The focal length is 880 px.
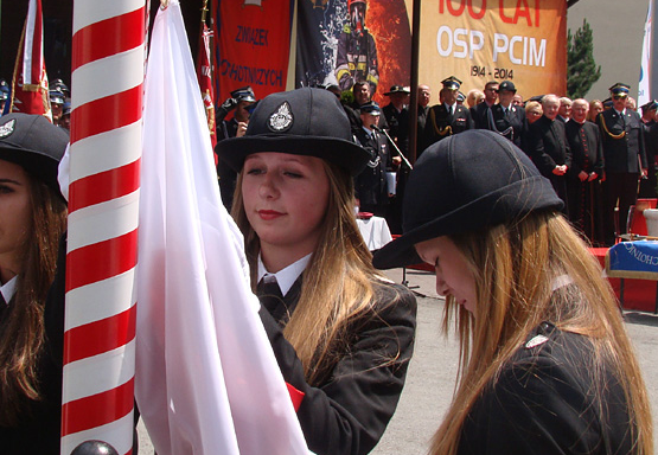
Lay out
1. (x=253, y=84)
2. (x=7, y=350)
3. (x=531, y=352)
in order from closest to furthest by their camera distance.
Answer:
1. (x=531, y=352)
2. (x=7, y=350)
3. (x=253, y=84)

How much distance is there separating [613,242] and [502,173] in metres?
15.0

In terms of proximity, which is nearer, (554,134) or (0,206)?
(0,206)

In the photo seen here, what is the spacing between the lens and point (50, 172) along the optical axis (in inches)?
92.8

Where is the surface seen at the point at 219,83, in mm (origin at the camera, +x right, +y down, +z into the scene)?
(-1694, -2236, 13538)

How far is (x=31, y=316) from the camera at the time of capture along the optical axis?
2.19 m

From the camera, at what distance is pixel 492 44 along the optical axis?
20.7m

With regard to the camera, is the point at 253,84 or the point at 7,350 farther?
the point at 253,84

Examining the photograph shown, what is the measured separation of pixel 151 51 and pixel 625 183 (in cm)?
1538

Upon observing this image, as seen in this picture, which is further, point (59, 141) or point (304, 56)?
point (304, 56)

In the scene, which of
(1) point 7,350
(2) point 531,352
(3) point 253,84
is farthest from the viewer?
(3) point 253,84

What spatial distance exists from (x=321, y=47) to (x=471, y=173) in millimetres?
14818

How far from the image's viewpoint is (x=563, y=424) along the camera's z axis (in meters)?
1.48

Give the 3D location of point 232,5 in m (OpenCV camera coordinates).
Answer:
(-1.52, -3.52, 13.81)

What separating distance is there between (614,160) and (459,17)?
5697mm

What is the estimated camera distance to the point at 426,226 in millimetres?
1686

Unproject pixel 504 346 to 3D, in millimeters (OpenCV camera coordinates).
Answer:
(325, 221, 1646)

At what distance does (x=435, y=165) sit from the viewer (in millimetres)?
1710

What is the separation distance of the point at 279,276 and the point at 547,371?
1.07 metres

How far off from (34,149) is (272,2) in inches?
493

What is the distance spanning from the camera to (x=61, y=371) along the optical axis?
6.87 ft

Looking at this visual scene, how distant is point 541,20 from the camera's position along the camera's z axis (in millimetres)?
21805

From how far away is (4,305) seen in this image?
230 centimetres
